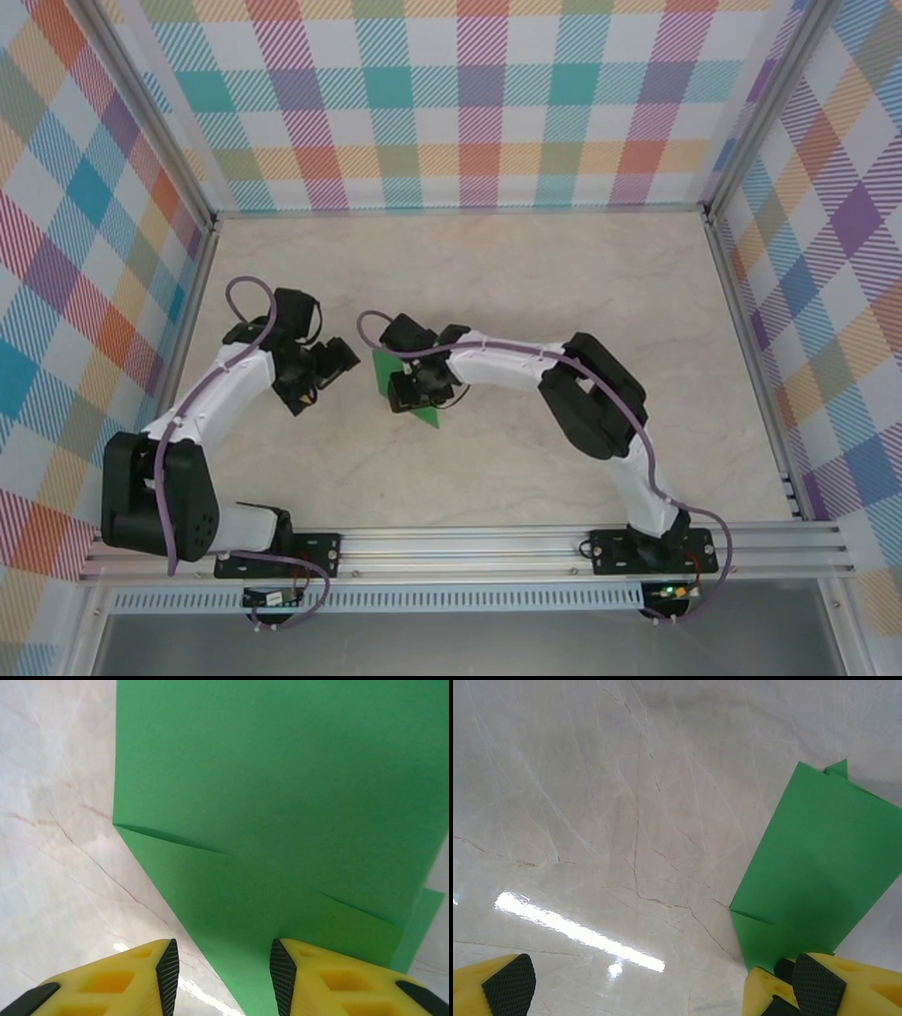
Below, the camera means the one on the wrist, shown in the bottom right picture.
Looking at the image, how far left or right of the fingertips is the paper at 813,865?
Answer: 10.5 centimeters to the right.
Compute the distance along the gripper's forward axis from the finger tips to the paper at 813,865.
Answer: 10.9 centimeters.
